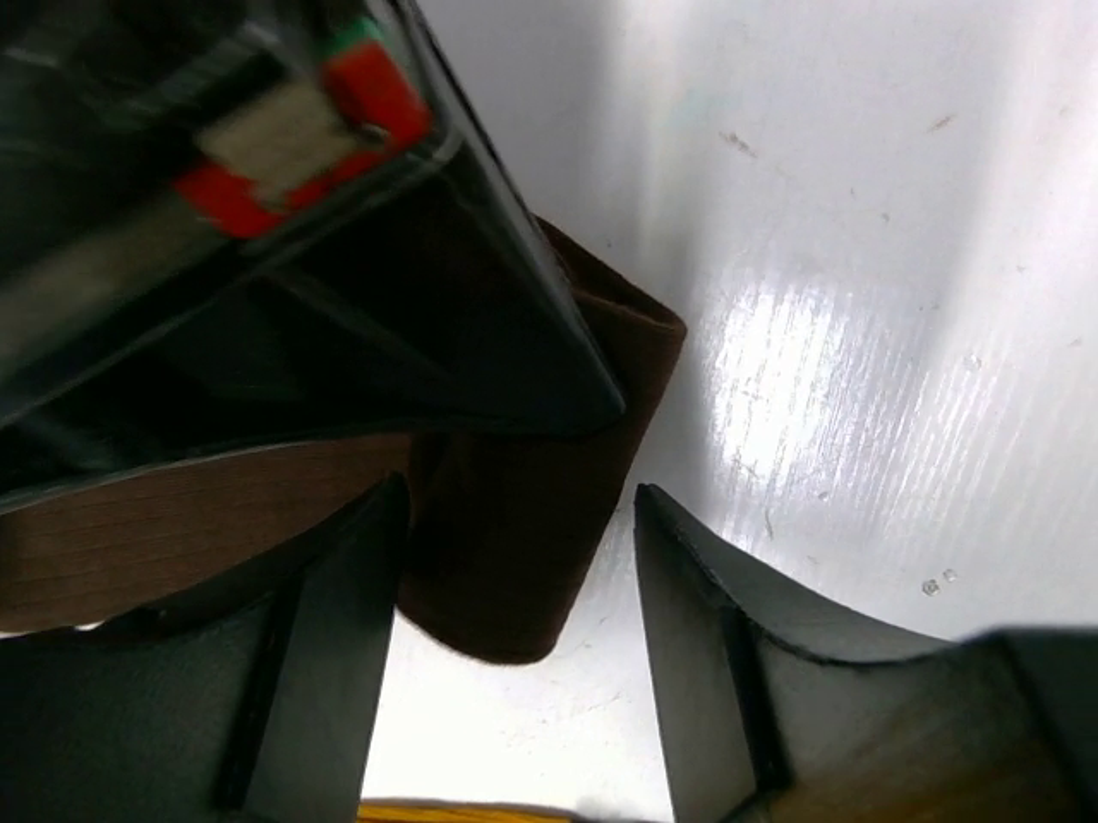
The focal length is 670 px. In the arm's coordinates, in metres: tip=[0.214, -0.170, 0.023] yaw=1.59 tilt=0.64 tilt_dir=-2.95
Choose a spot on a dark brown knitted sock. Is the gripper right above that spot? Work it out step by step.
Dark brown knitted sock: at (512, 513)
Going straight down, the gripper lands at: (519, 495)
Gap right in the image: about 0.000 m
Gap up in the image: about 0.001 m
Image right, in the arm's axes = (cos(yaw), sin(yaw)) = (cos(1.59), sin(1.59)) = (-0.019, 1.000)
Image up, in the arm's axes = (-sin(yaw), cos(yaw)) = (-1.000, -0.019)
Move = gap right * image right + gap up * image up = 0.000 * (-0.019, 1.000) + 0.001 * (-1.000, -0.019) = (-0.001, 0.000) m
Goal = tip + move = (0.214, -0.170) + (-0.001, 0.000) = (0.213, -0.170) m
Distance to move = sqrt((-0.001)^2 + 0.000^2) = 0.001 m
Lined up (within 0.02 m)? 0.001 < 0.02, so yes
